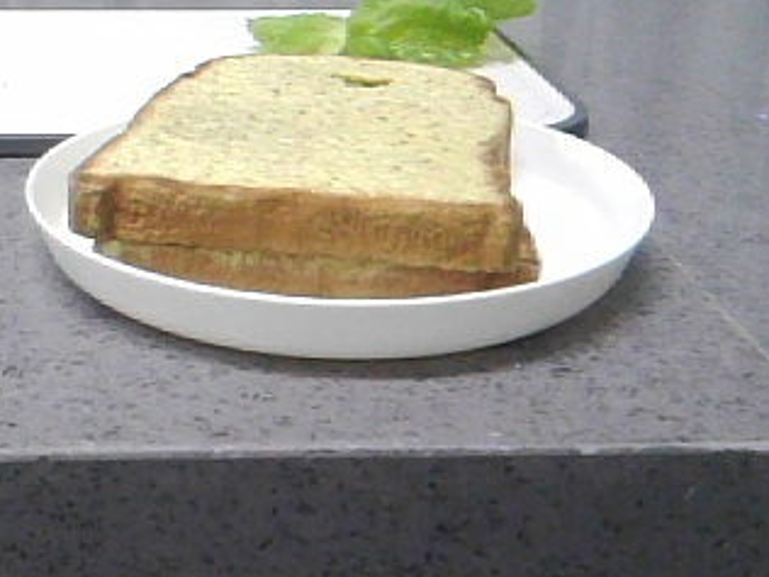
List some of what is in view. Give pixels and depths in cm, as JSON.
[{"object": "green lettuce leaf", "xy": [444, 20], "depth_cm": 54.2}, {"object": "white round plate", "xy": [577, 200], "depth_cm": 38.3}]
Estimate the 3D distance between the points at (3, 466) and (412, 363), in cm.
10.1
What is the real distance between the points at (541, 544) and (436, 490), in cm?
2.9
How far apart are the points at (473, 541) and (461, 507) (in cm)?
1.0
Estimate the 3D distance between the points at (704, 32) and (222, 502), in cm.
77.8
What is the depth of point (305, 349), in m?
0.29
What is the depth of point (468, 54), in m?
0.54
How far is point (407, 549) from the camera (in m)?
0.27
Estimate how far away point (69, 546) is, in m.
0.27
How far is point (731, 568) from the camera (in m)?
0.28
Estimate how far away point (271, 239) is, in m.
0.30
